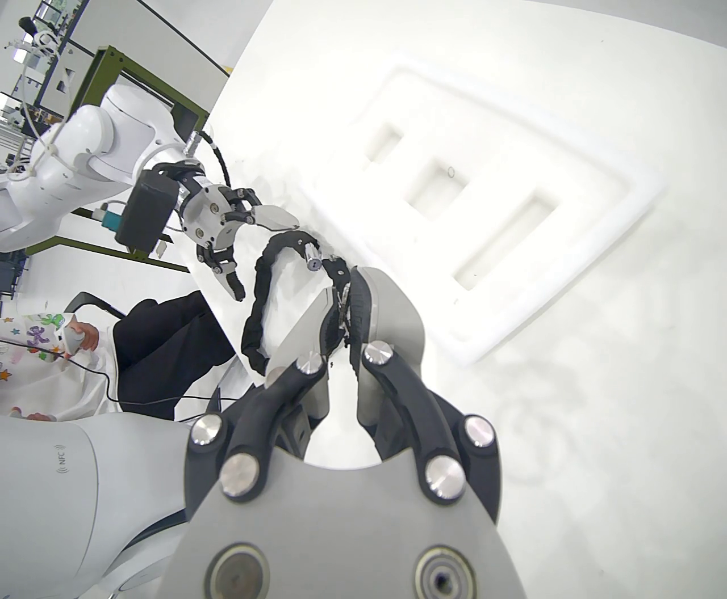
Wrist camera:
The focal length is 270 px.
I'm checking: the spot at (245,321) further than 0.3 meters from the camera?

Yes.

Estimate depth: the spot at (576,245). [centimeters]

19.5 centimeters.

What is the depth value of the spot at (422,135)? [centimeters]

28.2 centimeters.

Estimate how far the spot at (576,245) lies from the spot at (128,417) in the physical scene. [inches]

24.3 inches.

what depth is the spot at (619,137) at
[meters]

0.213 meters.

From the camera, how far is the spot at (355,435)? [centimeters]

31.7 centimeters.

